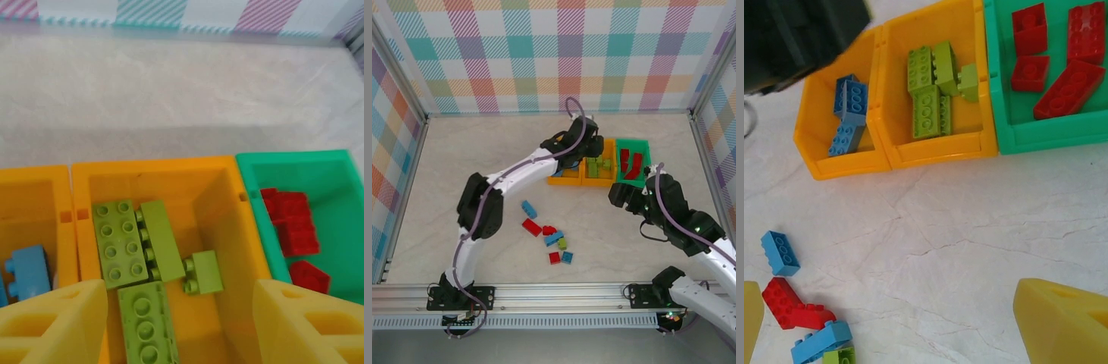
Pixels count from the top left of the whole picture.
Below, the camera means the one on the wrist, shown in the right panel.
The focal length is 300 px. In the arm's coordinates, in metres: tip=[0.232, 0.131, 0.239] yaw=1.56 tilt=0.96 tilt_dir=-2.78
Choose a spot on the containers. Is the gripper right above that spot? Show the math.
Containers: at (935, 155)
Going straight down, the gripper lands at: (999, 304)
Error right in the picture ≈ -0.038 m
Error up in the picture ≈ 0.152 m
Picture right, in the arm's axes = (cos(yaw), sin(yaw)) = (cos(1.56), sin(1.56)) = (0.011, 1.000)
Picture up, in the arm's axes = (-sin(yaw), cos(yaw)) = (-1.000, 0.011)
Move = error right × picture right + error up × picture up = -0.038 × (0.011, 1.000) + 0.152 × (-1.000, 0.011) = (-0.152, -0.036) m
Goal = tip + move = (0.232, 0.131) + (-0.152, -0.036) = (0.080, 0.095) m
Distance to move = √((-0.152)² + (-0.036)²) = 0.156 m
Lined up (within 0.02 m)? 0.156 ≥ 0.02, so no
